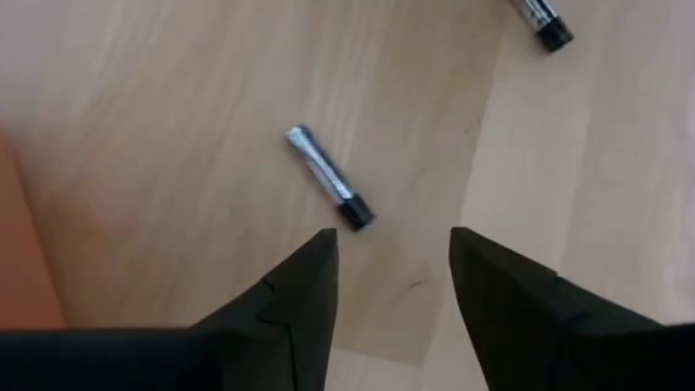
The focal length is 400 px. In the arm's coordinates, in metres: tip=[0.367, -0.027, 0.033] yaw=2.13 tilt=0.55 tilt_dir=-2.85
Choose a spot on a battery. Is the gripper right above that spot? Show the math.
Battery: at (354, 209)
Going straight down, the gripper lands at: (365, 241)
Error right in the image: about -0.005 m
Error up in the image: about 0.011 m
Image right, in the arm's axes = (cos(yaw), sin(yaw)) = (cos(2.13), sin(2.13)) = (-0.531, 0.848)
Image up, in the arm's axes = (-sin(yaw), cos(yaw)) = (-0.848, -0.531)
Move = error right * image right + error up * image up = -0.005 * (-0.531, 0.848) + 0.011 * (-0.848, -0.531) = (-0.007, -0.010) m
Target = tip + move = (0.367, -0.027) + (-0.007, -0.010) = (0.360, -0.037) m
Distance to move = sqrt((-0.007)^2 + (-0.010)^2) = 0.012 m
Lined up (within 0.02 m)? 0.012 < 0.02, so yes
